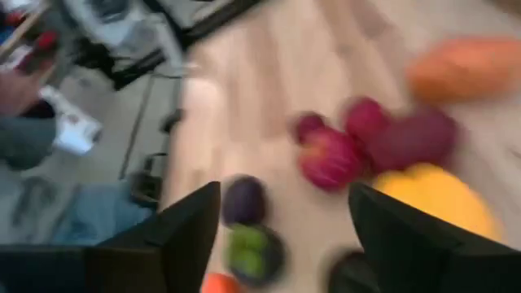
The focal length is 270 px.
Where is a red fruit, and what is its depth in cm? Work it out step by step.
Pixel: (330, 158)
Edges: (304, 176), (353, 141)
Size in the image = √((353 − 304)² + (176 − 141)²) = 60 px
Physical size ≈ 5.8 cm
Depth = focal length × physical size ÷ size in the image = 270 × 5.8 ÷ 60 = 26.1 cm
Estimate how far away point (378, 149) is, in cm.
22.1
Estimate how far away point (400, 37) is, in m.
0.353
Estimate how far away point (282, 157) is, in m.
0.342
